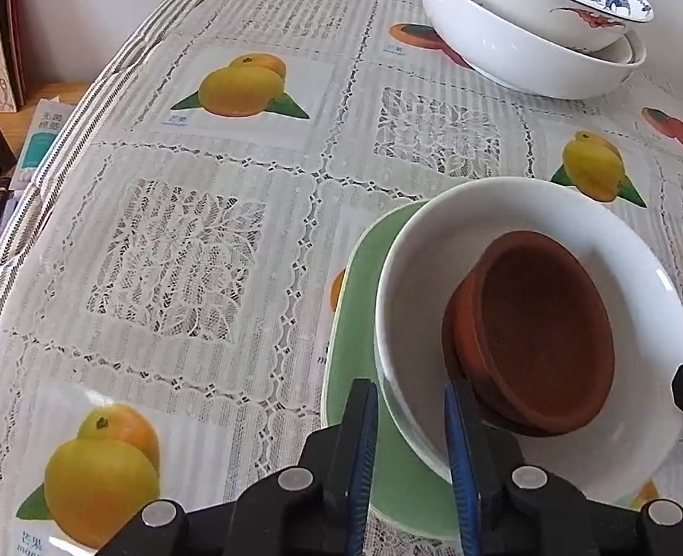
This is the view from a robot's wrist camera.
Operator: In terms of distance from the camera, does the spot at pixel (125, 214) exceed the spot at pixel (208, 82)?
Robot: no
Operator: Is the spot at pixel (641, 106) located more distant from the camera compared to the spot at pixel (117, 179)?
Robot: yes
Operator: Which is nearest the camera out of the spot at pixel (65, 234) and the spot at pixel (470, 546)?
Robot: the spot at pixel (470, 546)
